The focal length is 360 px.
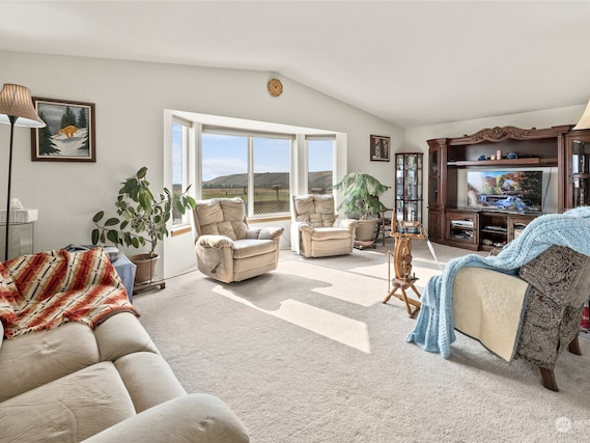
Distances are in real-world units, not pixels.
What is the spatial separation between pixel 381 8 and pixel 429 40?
35.2 inches

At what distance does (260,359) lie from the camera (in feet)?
7.57

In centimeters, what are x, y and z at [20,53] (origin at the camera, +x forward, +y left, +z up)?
(329, 251, 154)

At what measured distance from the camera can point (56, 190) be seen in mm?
3537

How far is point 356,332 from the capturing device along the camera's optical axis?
8.88ft

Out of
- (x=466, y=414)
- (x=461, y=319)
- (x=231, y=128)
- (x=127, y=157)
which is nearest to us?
(x=466, y=414)

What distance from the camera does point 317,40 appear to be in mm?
4070

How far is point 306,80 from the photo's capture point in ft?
18.1

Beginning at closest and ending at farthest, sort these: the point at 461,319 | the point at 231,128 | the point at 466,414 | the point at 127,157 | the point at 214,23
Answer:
the point at 466,414 < the point at 461,319 < the point at 214,23 < the point at 127,157 < the point at 231,128

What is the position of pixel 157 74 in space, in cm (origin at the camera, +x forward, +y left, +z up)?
(412, 159, 170)

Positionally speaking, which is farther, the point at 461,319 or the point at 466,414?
the point at 461,319

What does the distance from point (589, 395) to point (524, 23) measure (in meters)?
3.32

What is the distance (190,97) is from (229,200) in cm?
137

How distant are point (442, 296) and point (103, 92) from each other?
12.4 feet

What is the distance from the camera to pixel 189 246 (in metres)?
5.06

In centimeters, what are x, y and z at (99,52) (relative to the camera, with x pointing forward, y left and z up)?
(355, 194, 167)

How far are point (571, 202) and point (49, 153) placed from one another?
6371 millimetres

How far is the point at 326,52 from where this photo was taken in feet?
14.5

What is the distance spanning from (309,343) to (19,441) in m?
1.78

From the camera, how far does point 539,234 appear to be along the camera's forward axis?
6.13 ft

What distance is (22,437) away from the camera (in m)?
1.01

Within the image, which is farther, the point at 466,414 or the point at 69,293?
the point at 69,293

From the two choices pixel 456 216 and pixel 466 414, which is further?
pixel 456 216
